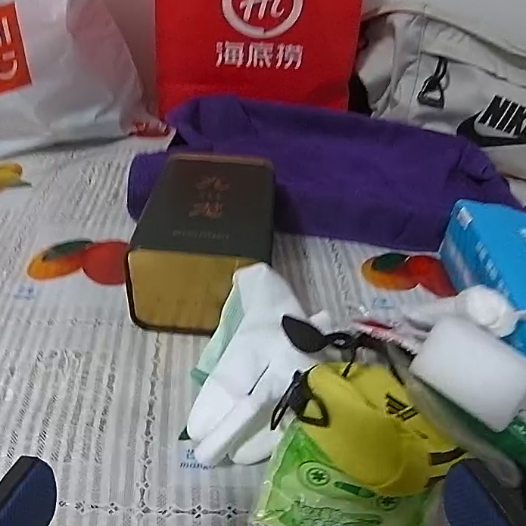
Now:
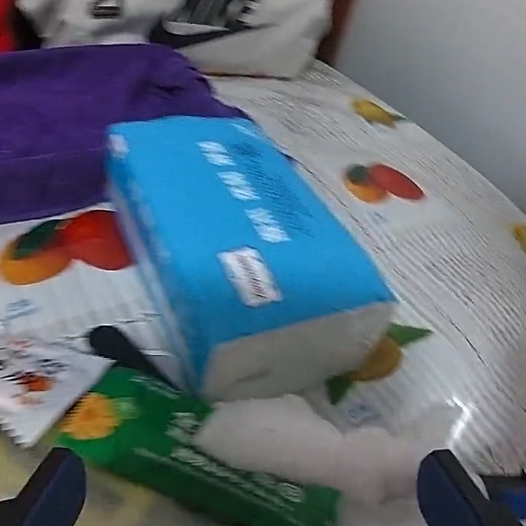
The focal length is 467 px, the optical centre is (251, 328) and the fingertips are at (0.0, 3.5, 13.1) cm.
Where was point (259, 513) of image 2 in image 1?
out of view
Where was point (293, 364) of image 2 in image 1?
out of view
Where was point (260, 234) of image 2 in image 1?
out of view
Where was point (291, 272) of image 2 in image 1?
out of view
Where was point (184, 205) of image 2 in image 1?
[515, 267]
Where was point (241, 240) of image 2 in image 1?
out of view
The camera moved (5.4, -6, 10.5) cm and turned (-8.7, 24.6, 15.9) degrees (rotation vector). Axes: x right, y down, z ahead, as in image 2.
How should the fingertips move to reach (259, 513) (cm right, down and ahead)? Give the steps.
Same point in image 1: out of view, so can't triangulate
Depth ≈ 15.0 cm
Right of the camera ≈ 0.3 cm
Down from the camera ≈ 6.3 cm
From the fingertips = (right, down, depth) − fingertips = (0.3, 6.3, 15.0) − (0.0, 3.5, 13.1) = (0.3, 2.8, 1.9) cm
Between the fingers? no
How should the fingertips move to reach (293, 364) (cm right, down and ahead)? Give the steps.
Same point in image 1: out of view, so can't triangulate
Depth ≈ 19.1 cm
Right of the camera = (x − centre x) × depth ÷ focal length = (293 − 251) × 19.1 ÷ 467 = 1.7 cm
Down from the camera = (y − centre y) × depth ÷ focal length = (364 − 328) × 19.1 ÷ 467 = 1.5 cm
From the fingertips = (right, down, depth) − fingertips = (1.7, 1.5, 19.1) − (0.0, 3.5, 13.1) = (1.7, -2.0, 6.0) cm
Between the fingers? no
